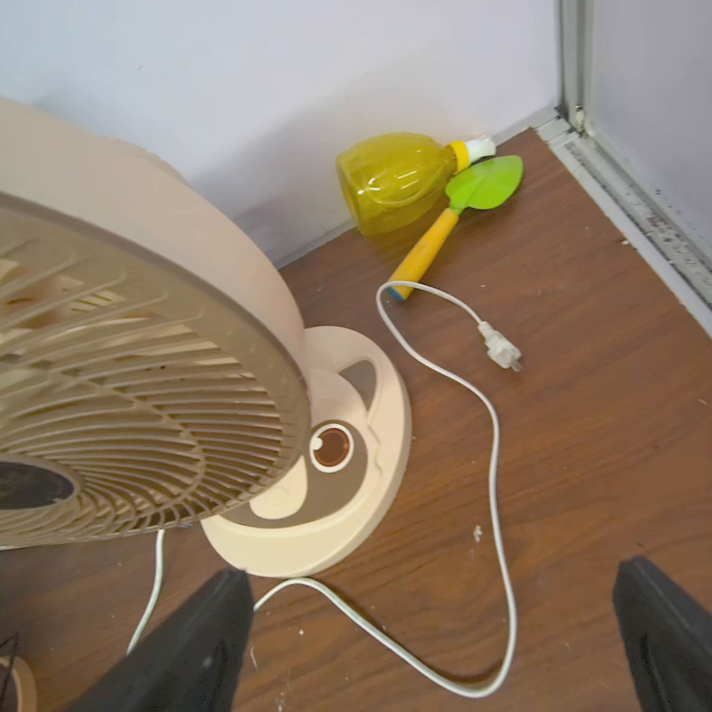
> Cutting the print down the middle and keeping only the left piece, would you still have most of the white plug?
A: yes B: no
B: no
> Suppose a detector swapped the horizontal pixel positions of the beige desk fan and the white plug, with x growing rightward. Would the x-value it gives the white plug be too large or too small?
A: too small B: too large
A: too small
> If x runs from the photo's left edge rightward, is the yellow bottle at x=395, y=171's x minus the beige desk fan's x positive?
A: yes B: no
A: yes
